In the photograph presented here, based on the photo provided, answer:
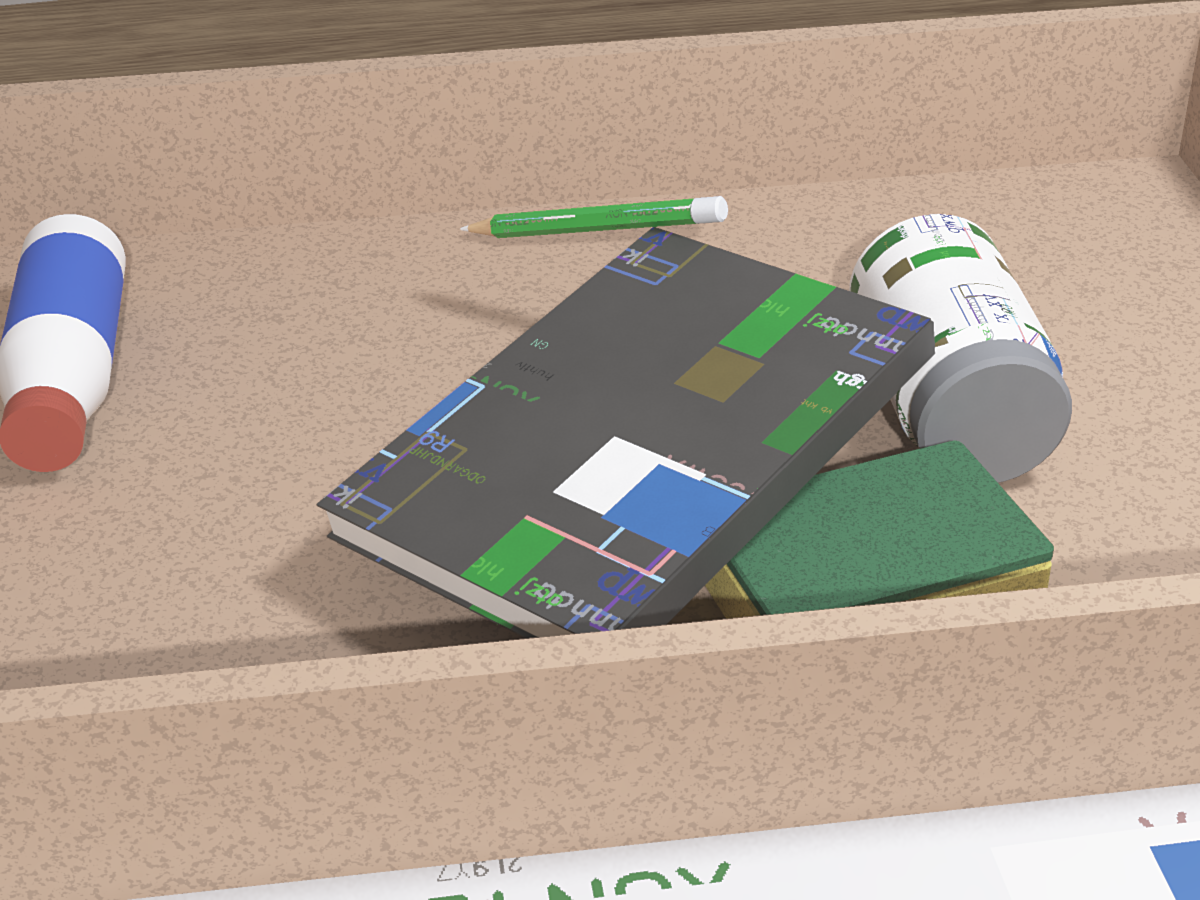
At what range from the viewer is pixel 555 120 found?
0.864m

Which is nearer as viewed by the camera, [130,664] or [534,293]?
[130,664]

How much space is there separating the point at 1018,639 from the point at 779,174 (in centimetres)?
39.2

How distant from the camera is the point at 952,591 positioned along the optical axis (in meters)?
0.630

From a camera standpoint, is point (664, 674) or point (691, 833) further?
point (691, 833)

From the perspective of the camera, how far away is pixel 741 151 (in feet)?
2.903

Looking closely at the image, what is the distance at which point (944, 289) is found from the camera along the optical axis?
70.9cm

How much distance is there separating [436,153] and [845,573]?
33.2 cm

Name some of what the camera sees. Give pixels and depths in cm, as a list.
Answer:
- pencil (603, 218): 75.7 cm
- sponge (887, 539): 64.1 cm

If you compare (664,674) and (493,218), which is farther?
(493,218)

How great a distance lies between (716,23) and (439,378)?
2.202 metres

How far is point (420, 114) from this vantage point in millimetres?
854

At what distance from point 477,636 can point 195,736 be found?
0.140 m

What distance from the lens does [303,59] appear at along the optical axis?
9.197ft

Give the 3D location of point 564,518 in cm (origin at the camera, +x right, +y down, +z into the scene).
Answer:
(-1.2, 2.2, 62.9)

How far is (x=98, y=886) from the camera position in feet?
1.841

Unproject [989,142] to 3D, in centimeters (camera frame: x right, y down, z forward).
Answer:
(18.1, -14.3, 89.8)

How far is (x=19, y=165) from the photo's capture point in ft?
2.769
